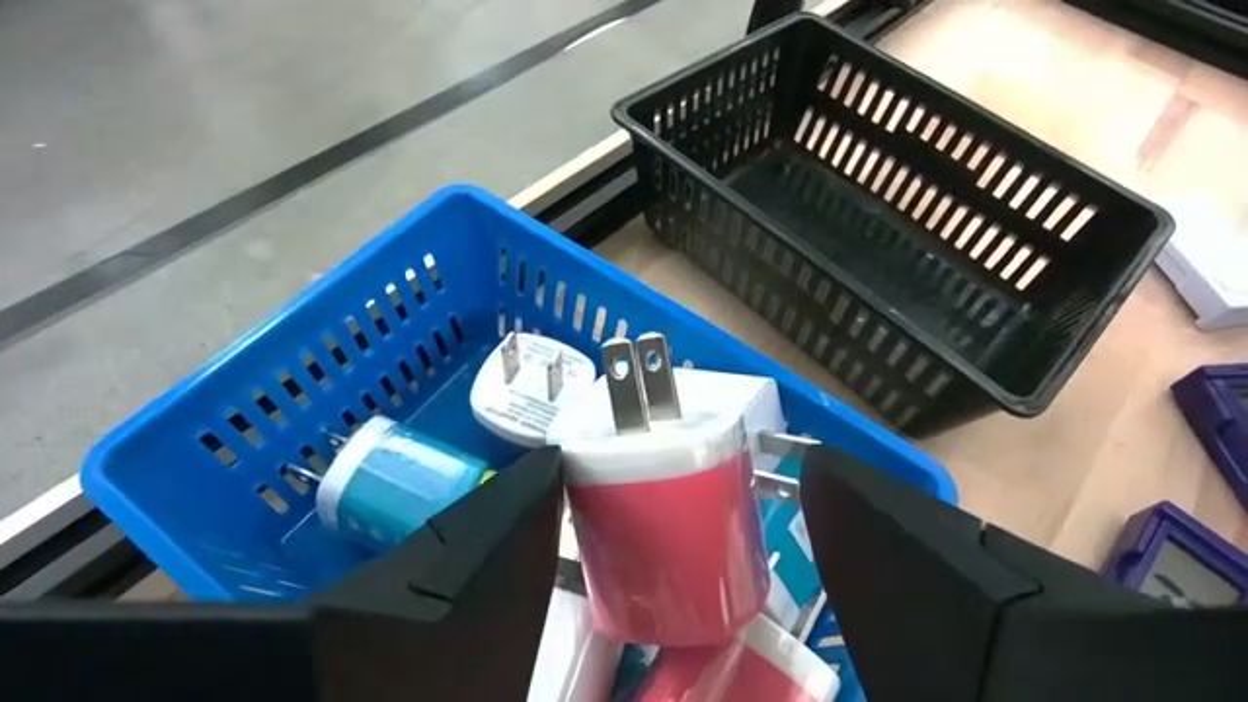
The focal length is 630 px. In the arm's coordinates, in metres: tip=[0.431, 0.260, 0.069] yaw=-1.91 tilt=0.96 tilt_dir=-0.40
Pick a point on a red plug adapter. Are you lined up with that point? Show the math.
Red plug adapter: at (663, 527)
Where the gripper would land if lowered vertically: (687, 467)
Gap right in the image ≈ -0.005 m
Gap up in the image ≈ -0.011 m
Image right, in the arm's axes = (cos(yaw), sin(yaw)) = (cos(-1.91), sin(-1.91)) = (-0.333, -0.943)
Image up, in the arm's axes = (-sin(yaw), cos(yaw)) = (0.943, -0.333)
Move = gap right × image right + gap up × image up = -0.005 × (-0.333, -0.943) + (-0.011) × (0.943, -0.333) = (-0.009, 0.008) m
New position = tip + move = (0.431, 0.260) + (-0.009, 0.008) = (0.422, 0.268) m
Distance to move = √((-0.009)² + 0.008²) = 0.012 m
Lined up (within 0.02 m)? 0.012 < 0.02, so yes
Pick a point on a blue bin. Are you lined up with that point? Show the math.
Blue bin: at (254, 418)
Where the gripper would land if lowered vertically: (687, 467)
Gap right in the image ≈ -0.097 m
Gap up in the image ≈ 0.026 m
Image right, in the arm's axes = (cos(yaw), sin(yaw)) = (cos(-1.91), sin(-1.91)) = (-0.333, -0.943)
Image up, in the arm's axes = (-sin(yaw), cos(yaw)) = (0.943, -0.333)
Move = gap right × image right + gap up × image up = -0.097 × (-0.333, -0.943) + 0.026 × (0.943, -0.333) = (0.057, 0.083) m
New position = tip + move = (0.431, 0.260) + (0.057, 0.083) = (0.488, 0.343) m
Distance to move = √(0.057² + 0.083²) = 0.101 m
Lined up (within 0.02 m)? 0.101 ≥ 0.02, so no
